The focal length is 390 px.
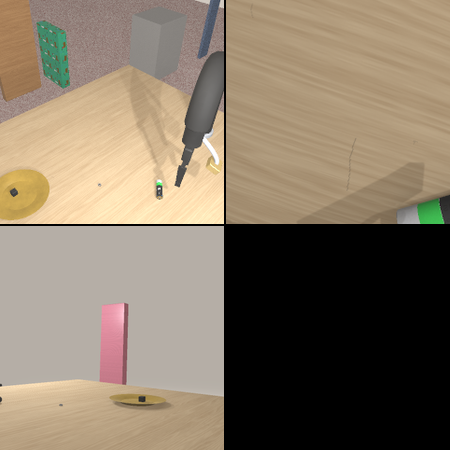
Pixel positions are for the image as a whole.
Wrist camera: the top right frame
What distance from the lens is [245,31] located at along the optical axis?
175 millimetres

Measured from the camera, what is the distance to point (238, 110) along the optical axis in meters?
0.195

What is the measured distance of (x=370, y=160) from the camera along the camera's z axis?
19.7cm

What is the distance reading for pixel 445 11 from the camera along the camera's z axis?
0.157m

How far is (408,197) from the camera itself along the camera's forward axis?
8.07 inches

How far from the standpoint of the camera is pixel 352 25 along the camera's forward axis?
166 mm

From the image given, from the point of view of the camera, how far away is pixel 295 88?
0.184 meters

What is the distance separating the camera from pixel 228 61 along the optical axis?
183 millimetres
